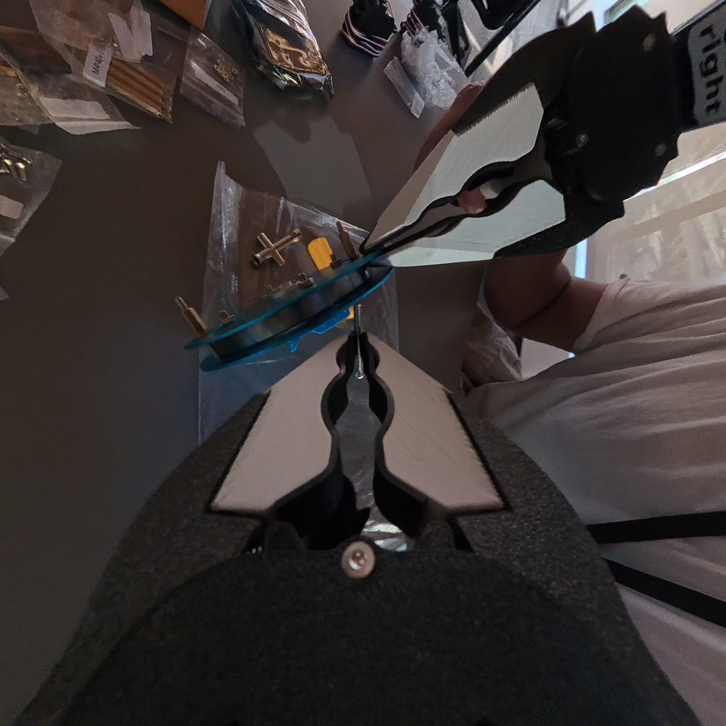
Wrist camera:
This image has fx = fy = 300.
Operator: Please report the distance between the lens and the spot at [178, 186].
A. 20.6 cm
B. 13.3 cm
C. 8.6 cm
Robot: A
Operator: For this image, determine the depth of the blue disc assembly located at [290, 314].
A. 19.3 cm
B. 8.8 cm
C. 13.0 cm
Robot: C
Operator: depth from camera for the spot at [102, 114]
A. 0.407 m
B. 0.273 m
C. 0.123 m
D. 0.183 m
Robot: D
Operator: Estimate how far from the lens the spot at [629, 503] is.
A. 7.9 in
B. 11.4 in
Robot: B
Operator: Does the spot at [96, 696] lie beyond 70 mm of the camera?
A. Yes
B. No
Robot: B
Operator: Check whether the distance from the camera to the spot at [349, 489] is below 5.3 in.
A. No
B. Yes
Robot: A
